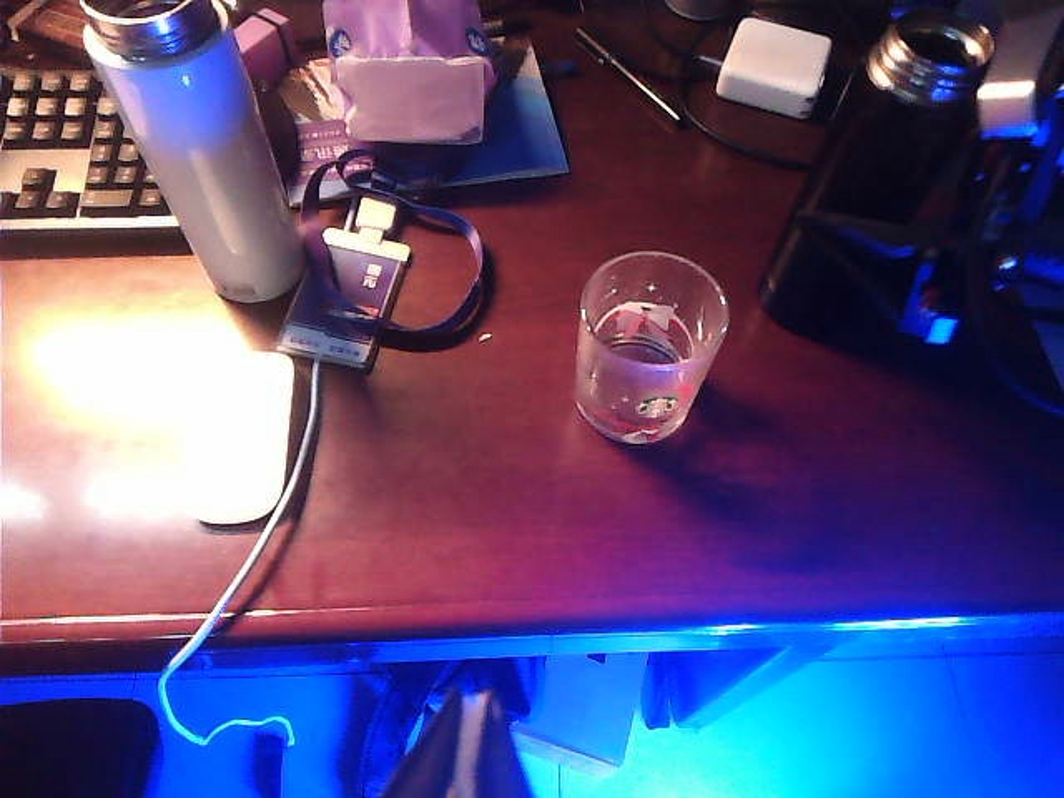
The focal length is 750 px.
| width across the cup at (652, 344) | 8 centimetres |
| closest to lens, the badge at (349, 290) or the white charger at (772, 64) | the badge |
